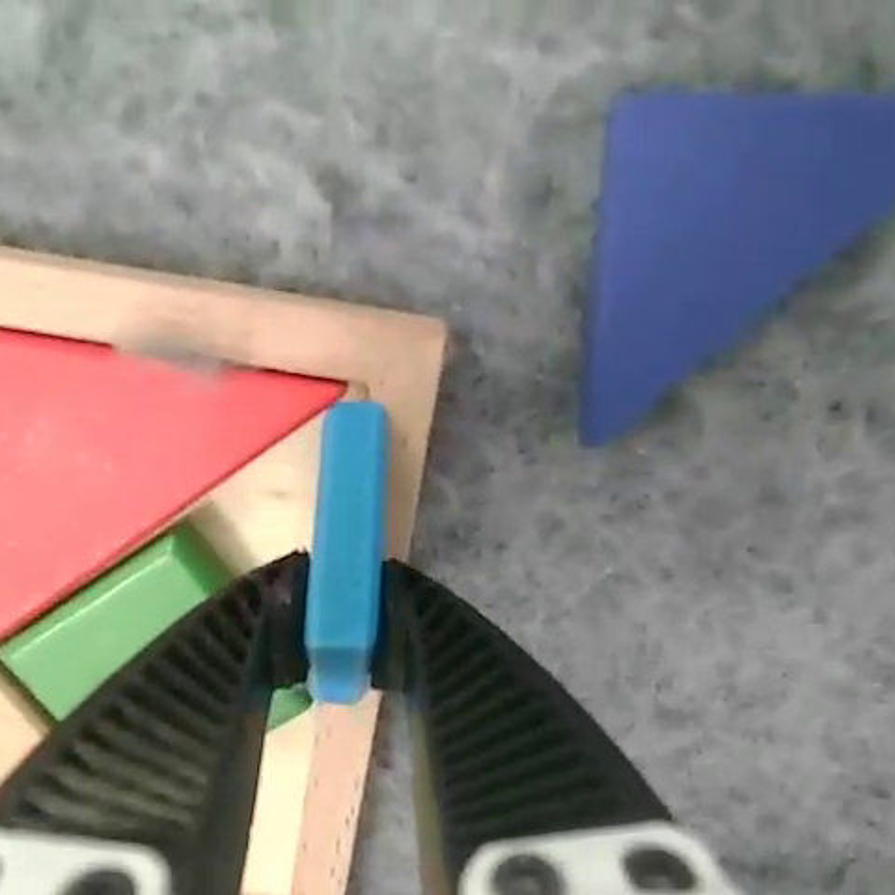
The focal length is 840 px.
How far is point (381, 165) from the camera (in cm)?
12.0
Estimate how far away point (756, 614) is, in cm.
13.8
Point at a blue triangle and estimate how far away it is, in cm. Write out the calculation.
Position in the image: (729, 194)
Opposite edges: (633, 95), (792, 286)
Size in pixels = sqrt((792 - 633)**2 + (286 - 95)**2) = 249 px
Real size ~ 3.4 cm
Distance = focal length * real size / size in pixels = 840 * 3.4 / 249 = 11.5 cm
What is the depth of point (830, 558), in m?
0.13
